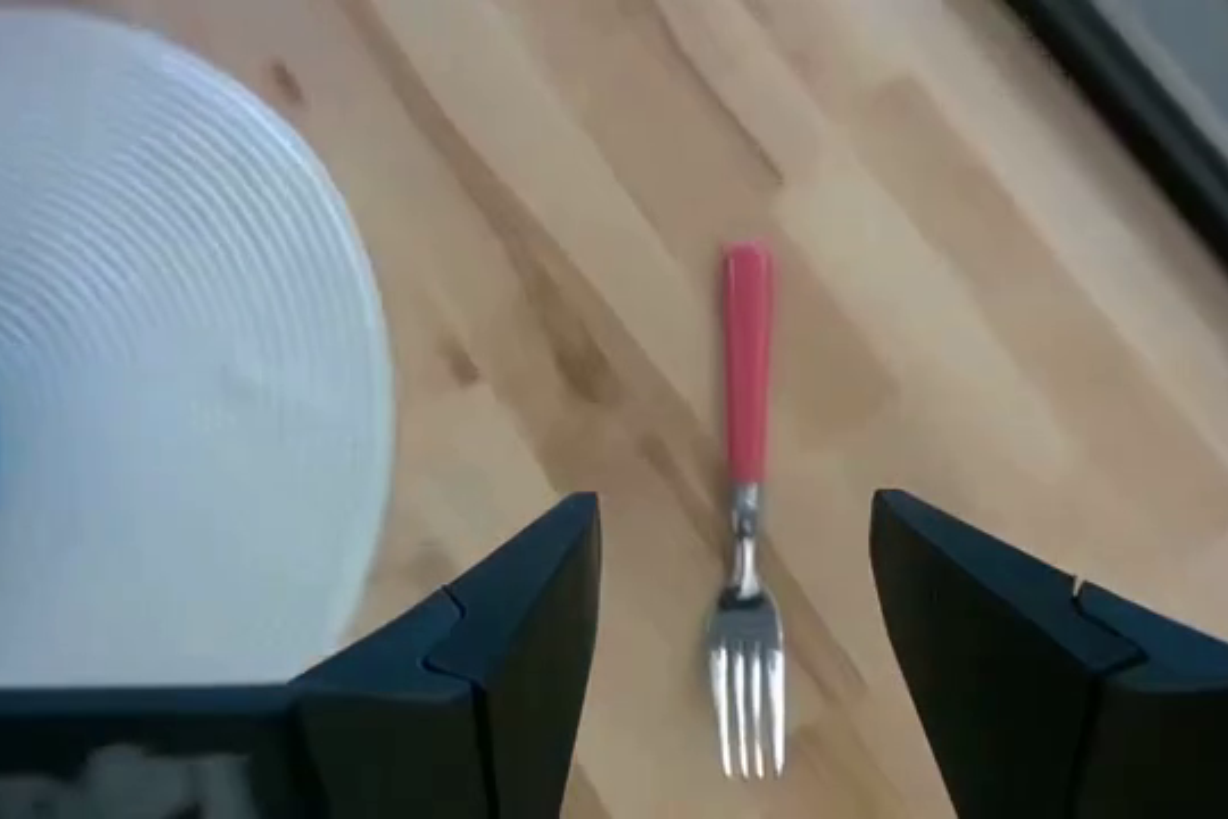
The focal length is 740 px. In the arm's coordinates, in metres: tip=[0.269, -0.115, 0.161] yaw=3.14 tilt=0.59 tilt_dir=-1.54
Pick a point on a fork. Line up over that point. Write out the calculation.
Fork: at (742, 490)
Where the gripper would land: (723, 559)
Gap right in the picture: about 0.008 m
Gap up in the picture: about 0.025 m
Picture right, in the arm's axes = (cos(yaw), sin(yaw)) = (cos(3.14), sin(3.14)) = (-1.000, 0.002)
Picture up, in the arm's axes = (-sin(yaw), cos(yaw)) = (-0.002, -1.000)
Move = gap right * picture right + gap up * picture up = 0.008 * (-1.000, 0.002) + 0.025 * (-0.002, -1.000) = (-0.008, -0.025) m
New position = tip + move = (0.269, -0.115) + (-0.008, -0.025) = (0.261, -0.140) m
Length of the move = sqrt((-0.008)^2 + (-0.025)^2) = 0.026 m
Lined up before moving (within 0.02 m)? 0.026 >= 0.02, so no
